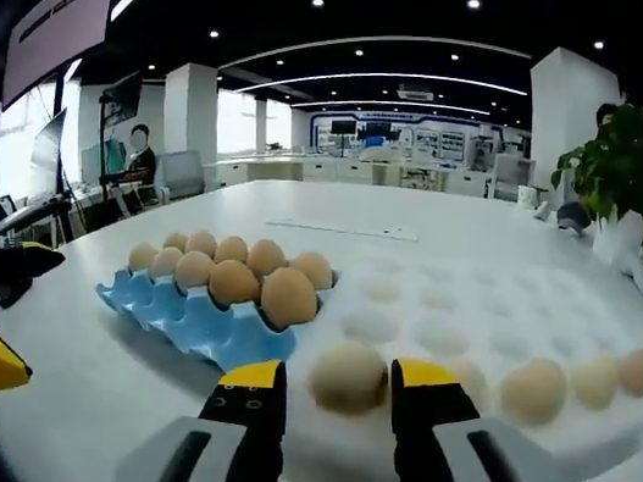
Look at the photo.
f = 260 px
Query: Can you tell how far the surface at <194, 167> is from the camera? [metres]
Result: about 2.335 metres
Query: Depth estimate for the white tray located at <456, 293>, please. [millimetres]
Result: about 204 millimetres
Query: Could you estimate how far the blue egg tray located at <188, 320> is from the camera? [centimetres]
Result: about 17.6 centimetres
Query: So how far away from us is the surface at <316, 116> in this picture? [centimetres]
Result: about 614.5 centimetres
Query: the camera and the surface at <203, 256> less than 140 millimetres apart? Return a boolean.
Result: false
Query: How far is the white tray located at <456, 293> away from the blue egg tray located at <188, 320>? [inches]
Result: about 8.9 inches
